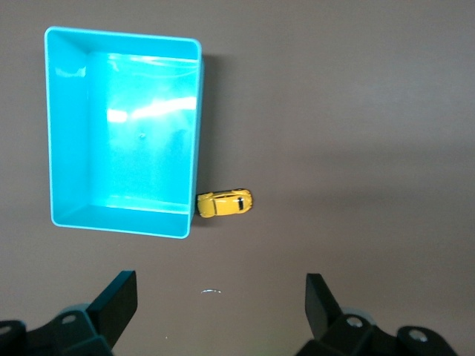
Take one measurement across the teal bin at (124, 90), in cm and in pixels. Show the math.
Actual size ~ 32.3 cm
Edge pixels: (112, 230), (125, 33)
Size in pixels = sqrt((125 - 112)**2 + (230 - 33)**2) = 197 px
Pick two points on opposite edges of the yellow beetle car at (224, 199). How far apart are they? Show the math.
Actual size ~ 4.8 cm
Edge pixels: (223, 190), (226, 214)
Size in pixels = sqrt((226 - 223)**2 + (214 - 190)**2) = 24 px
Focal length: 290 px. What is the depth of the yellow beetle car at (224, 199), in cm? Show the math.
Distance from the camera = focal length * actual size / size in pixels = 290 * 4.8 / 24 = 58.0 cm
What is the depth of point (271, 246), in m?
0.600
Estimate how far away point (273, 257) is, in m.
0.605
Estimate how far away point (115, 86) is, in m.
0.545
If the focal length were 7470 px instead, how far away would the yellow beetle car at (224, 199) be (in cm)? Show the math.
Distance from the camera = focal length * actual size / size in pixels = 7470 * 4.8 / 24 = 1494.0 cm
